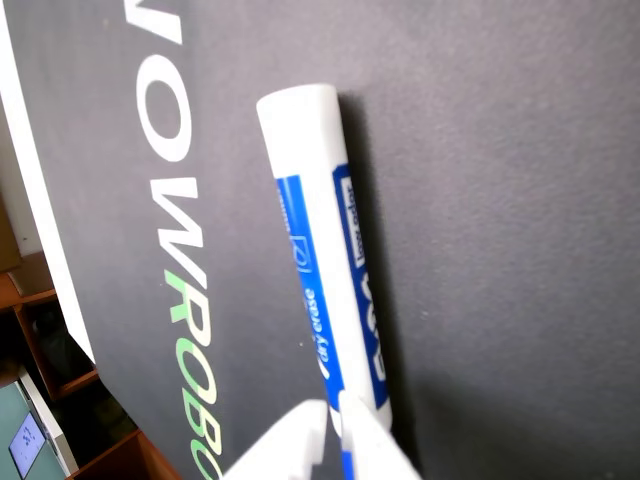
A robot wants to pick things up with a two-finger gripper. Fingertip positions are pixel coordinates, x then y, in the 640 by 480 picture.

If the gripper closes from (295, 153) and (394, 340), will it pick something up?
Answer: No

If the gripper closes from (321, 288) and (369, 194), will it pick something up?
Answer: No

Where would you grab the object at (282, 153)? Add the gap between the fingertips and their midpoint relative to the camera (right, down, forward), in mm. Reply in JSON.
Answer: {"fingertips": [[274, 246], [449, 243]], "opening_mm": 56, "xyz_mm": [7, 0, 92]}

